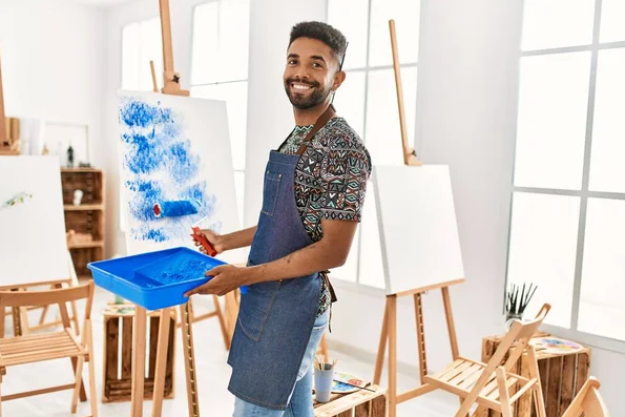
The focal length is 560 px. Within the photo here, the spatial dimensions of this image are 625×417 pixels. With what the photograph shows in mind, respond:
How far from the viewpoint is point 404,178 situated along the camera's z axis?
2.87 metres

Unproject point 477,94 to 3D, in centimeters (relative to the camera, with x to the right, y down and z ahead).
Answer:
(96, -67, 327)

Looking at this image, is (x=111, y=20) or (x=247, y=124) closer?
(x=247, y=124)

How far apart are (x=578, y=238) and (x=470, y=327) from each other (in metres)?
0.81

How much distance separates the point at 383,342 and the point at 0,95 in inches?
94.7

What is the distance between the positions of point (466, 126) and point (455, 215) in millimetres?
546

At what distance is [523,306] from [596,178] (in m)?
0.77

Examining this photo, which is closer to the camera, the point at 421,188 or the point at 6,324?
the point at 421,188

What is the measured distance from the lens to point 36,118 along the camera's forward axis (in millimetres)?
5731

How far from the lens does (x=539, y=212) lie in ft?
10.2

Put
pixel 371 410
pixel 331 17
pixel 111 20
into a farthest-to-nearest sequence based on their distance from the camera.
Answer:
pixel 111 20 → pixel 331 17 → pixel 371 410

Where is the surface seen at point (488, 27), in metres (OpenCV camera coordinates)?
(1.00, -1.03, 3.20)

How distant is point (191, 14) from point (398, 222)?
353 centimetres

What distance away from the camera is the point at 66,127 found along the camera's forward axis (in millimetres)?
6208

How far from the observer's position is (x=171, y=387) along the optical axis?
3.26m

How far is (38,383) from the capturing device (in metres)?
3.36

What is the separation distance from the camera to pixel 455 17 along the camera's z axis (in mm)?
3340

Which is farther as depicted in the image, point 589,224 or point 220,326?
point 220,326

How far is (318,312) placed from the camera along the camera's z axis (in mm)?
1599

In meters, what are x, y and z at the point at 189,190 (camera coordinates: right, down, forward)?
(-0.57, -0.08, 2.59)

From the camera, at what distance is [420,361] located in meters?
2.86

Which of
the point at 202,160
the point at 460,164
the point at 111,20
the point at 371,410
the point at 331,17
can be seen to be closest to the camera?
the point at 371,410

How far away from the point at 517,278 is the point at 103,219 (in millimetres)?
4642
